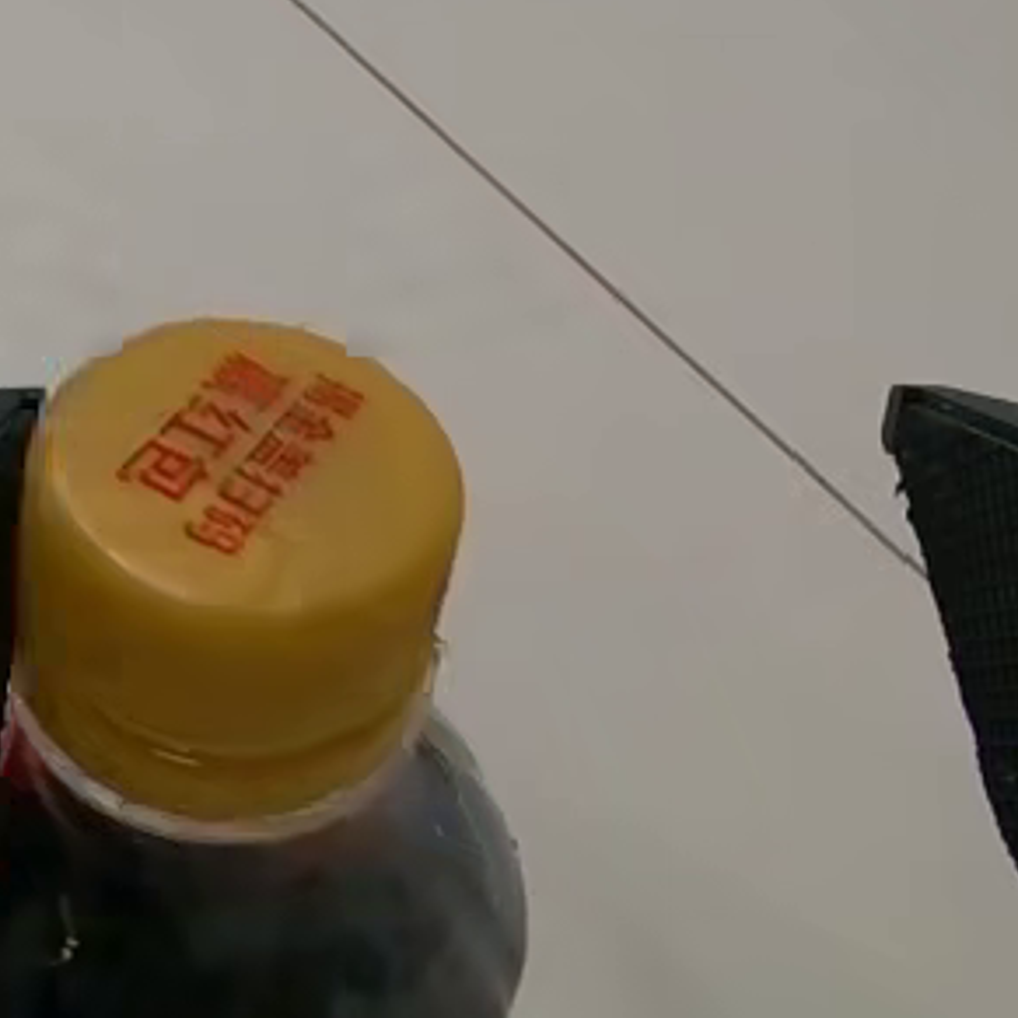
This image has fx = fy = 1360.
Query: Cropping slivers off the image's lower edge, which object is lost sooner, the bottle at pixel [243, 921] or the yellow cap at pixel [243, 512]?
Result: The bottle
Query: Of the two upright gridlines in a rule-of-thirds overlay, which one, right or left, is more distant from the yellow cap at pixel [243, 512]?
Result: Right
